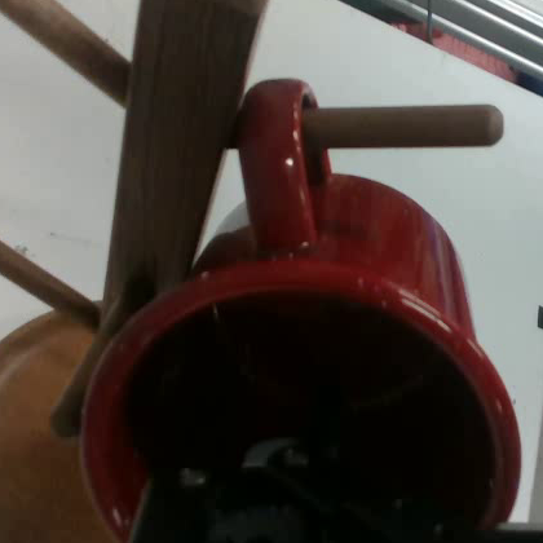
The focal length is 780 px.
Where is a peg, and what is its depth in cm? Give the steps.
Position in the image: (407, 126)
Opposite edges: (304, 130), (503, 124)
Span in pixels = √((503 − 304)² + (130 − 124)²) = 199 px
Real span ≈ 4.5 cm
Depth = focal length × real span ÷ span in pixels = 780 × 4.5 ÷ 199 = 17.6 cm
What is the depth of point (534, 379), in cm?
51.6
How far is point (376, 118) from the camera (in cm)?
17.7
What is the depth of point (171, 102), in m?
0.175
